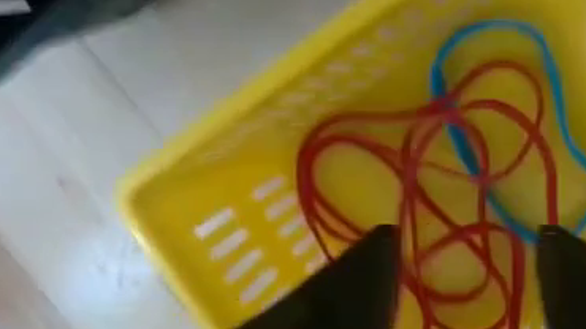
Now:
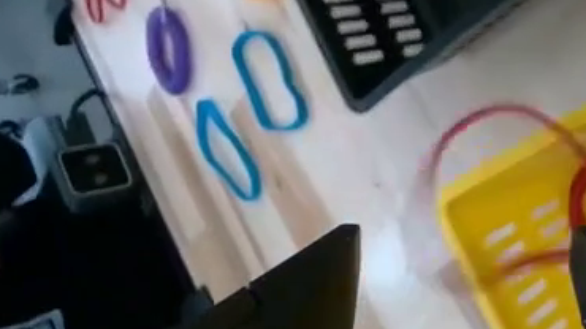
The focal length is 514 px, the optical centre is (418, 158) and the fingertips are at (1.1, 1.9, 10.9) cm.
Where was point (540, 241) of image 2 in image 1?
[267, 224]
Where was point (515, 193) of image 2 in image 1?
[226, 174]
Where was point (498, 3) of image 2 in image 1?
out of view
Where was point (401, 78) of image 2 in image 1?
[55, 30]
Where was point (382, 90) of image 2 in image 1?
[21, 48]
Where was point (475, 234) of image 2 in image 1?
[180, 228]
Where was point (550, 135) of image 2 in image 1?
[250, 96]
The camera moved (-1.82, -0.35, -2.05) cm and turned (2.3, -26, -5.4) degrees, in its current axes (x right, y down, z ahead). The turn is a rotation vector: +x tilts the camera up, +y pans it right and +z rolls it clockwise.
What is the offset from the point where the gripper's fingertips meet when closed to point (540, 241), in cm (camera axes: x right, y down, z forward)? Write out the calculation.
Same point in image 1: (267, 224)
Lens distortion: small
Without the rotation = (267, 224) rotated by (-2.3, 26, 5.4) degrees = (498, 240)
Parallax in x = 498 - 540 = -42 px
Pixels from centre = 498 - 418 = 80 px
Depth = (focal length * move right - pixels from centre * move ahead) / parallax = (514 * (-1.82) - 80 * (-2.05)) / (-42) = (-935.48 - (-164)) / (-42) = -771.48 / (-42) = 18.4 cm
Right of the camera = (x - centre x) * depth / focal length = (540 - 418) * 18.4 / 514 = 4.4 cm
Down from the camera = (y - centre y) * depth / focal length = (241 - 158) * 18.4 / 514 = 3.0 cm
Offset = (right, down, depth) - fingertips = (4.4, 3.0, 18.4) - (1.1, 1.9, 10.9) = (3.3, 1.1, 7.5) cm
Is that point where the fingertips would close? no
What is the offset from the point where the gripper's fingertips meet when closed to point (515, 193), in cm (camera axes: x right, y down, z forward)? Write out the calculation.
Same point in image 1: (226, 174)
Lens distortion: small
Without the rotation = (226, 174) rotated by (-2.3, 26, 5.4) degrees = (466, 187)
Parallax in x = 466 - 515 = -49 px
Pixels from centre = 466 - 418 = 48 px
Depth = (focal length * move right - pixels from centre * move ahead) / parallax = (514 * (-1.82) - 48 * (-2.05)) / (-49) = (-935.48 - (-98.4)) / (-49) = -837.08 / (-49) = 17.1 cm
Right of the camera = (x - centre x) * depth / focal length = (515 - 418) * 17.1 / 514 = 3.2 cm
Down from the camera = (y - centre y) * depth / focal length = (193 - 158) * 17.1 / 514 = 1.2 cm
Offset = (right, down, depth) - fingertips = (3.2, 1.2, 17.1) - (1.1, 1.9, 10.9) = (2.1, -0.7, 6.2) cm
Is that point where the fingertips would close? no
